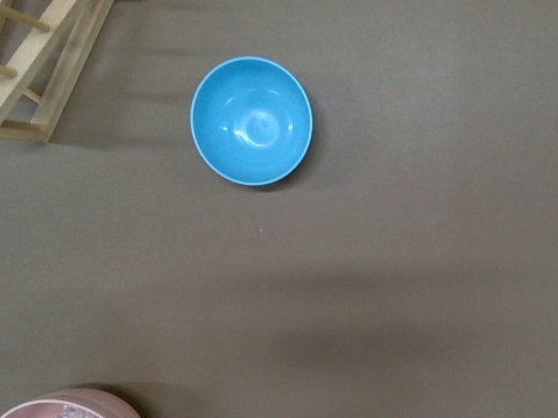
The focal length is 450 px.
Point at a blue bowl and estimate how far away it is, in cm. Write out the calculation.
Position in the image: (252, 114)
Edge pixels: (251, 56), (251, 185)
Span in pixels = 185 - 56 = 129 px
Actual span ≈ 13.5 cm
Distance = focal length * actual span / span in pixels = 450 * 13.5 / 129 = 47.1 cm
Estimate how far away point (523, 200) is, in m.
0.55
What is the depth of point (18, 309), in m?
0.60
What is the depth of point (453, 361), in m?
0.59
